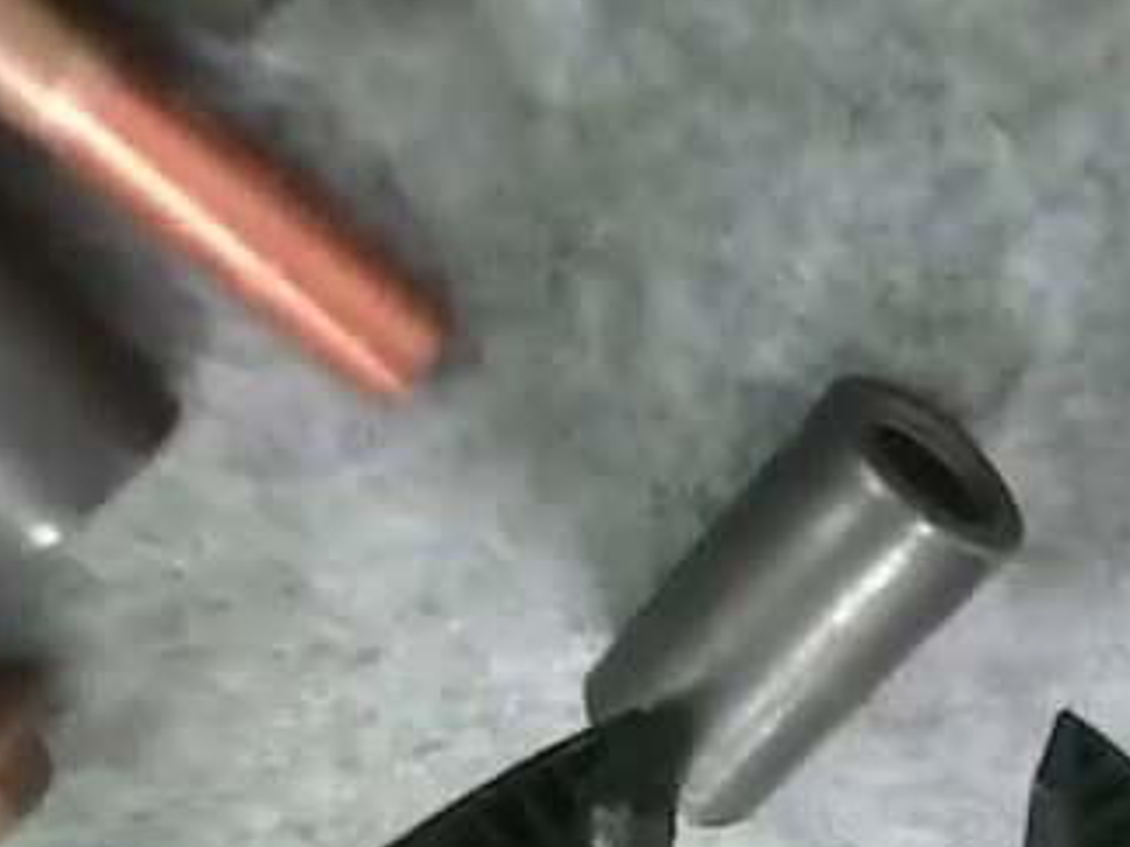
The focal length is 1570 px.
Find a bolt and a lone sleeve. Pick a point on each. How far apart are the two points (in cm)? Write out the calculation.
Bolt: pixel (19, 54), depth ≈ 9.6 cm
Lone sleeve: pixel (820, 589), depth ≈ 11.2 cm
Offset across the image ≈ 5.9 cm
Depth offset = 11.2 - 9.6 = 1.6 cm
Distance = √(offset across the image² + depth offset²) = √(5.9² + 1.6²) = 6.1 cm
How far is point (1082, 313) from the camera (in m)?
0.12
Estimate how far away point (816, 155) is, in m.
0.11
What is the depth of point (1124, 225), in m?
0.12
